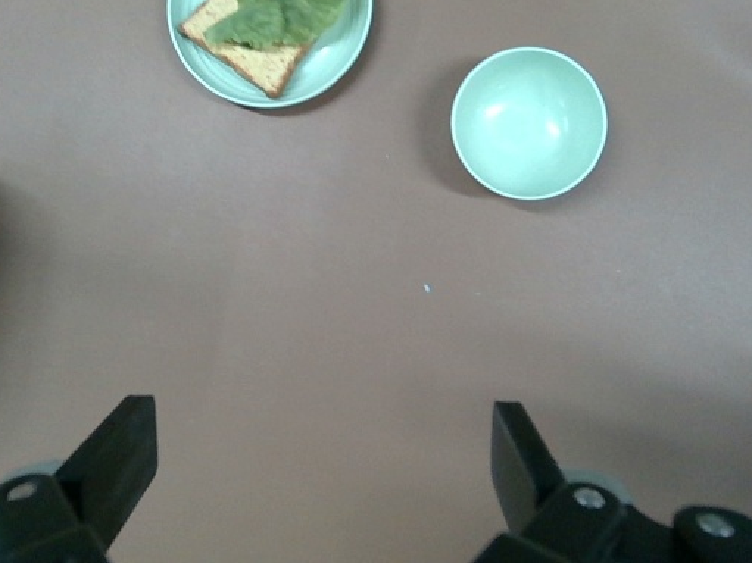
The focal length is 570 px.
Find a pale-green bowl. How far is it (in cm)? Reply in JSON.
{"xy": [527, 113], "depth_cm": 54.1}
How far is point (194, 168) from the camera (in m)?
0.57
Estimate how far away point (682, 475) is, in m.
0.54
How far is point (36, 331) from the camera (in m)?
0.57
